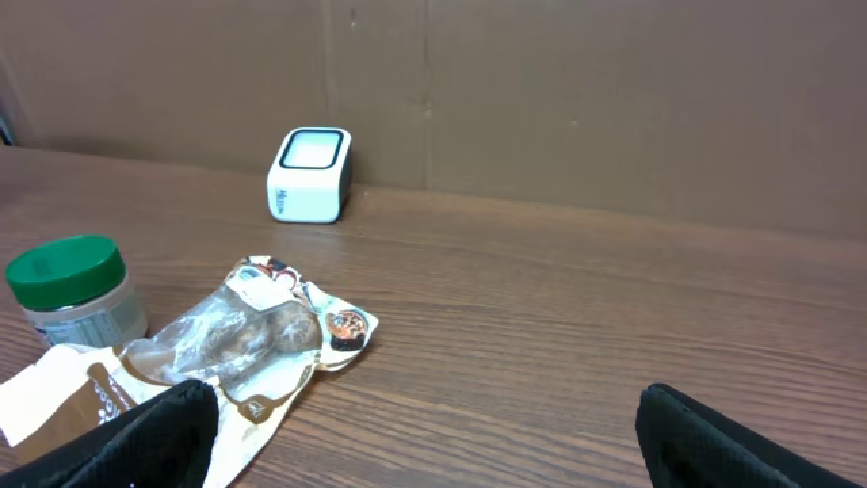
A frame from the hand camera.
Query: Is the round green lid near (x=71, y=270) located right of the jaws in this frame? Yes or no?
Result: no
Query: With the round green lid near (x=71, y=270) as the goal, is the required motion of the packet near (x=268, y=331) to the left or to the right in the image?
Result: left
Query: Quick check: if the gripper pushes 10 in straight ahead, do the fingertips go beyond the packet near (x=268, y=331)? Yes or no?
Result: yes
